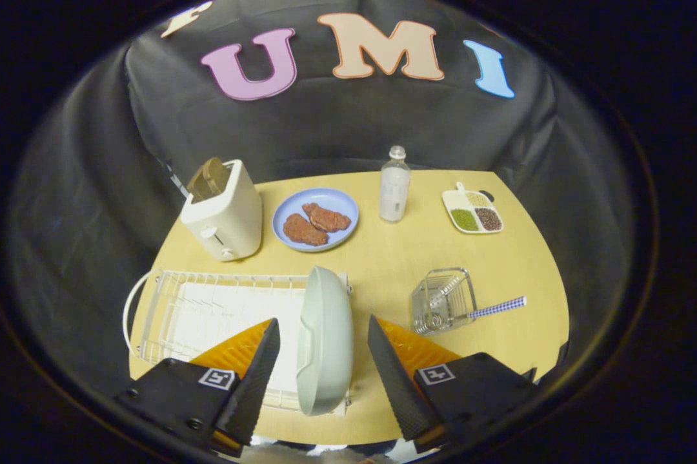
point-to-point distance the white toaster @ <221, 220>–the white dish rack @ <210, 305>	21.8 centimeters.
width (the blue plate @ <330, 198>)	21.0 centimeters.
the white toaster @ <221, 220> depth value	36.8 centimeters.
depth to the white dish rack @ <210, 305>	39.7 centimeters.
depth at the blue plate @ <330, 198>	54.8 centimeters.
